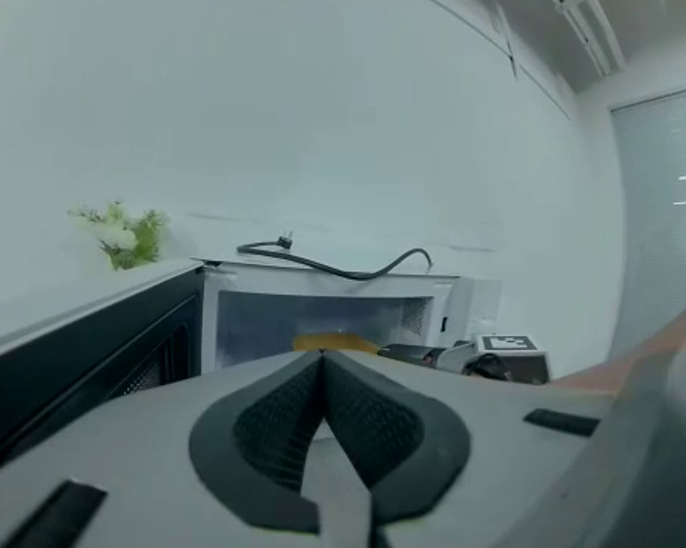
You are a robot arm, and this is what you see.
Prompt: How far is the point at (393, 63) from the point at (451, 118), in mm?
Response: Around 299 millimetres

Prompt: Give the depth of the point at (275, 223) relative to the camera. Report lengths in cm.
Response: Around 53.7 centimetres

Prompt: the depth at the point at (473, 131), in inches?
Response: Around 29.6 inches

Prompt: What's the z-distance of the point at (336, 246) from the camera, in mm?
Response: Around 602 millimetres

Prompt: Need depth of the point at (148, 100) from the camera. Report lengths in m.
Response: Around 0.364 metres

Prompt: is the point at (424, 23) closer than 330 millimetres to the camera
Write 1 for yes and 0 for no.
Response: 0

